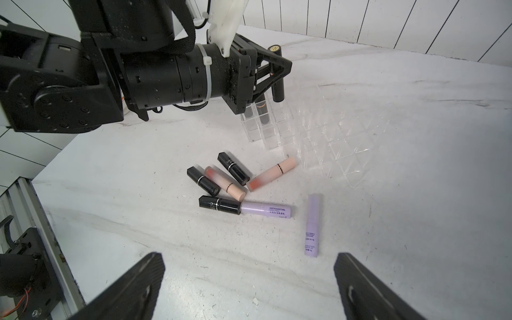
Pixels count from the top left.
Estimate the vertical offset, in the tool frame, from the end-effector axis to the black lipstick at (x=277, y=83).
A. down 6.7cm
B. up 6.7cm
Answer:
B
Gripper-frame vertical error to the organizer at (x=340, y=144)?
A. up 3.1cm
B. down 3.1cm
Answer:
B
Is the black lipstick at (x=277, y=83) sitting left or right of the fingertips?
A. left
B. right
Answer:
B
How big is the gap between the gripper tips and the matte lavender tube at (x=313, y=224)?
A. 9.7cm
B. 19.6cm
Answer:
B
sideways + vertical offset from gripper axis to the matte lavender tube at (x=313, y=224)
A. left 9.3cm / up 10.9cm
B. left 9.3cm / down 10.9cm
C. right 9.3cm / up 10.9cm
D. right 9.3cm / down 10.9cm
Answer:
D
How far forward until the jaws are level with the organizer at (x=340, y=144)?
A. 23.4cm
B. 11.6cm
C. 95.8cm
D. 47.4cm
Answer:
A
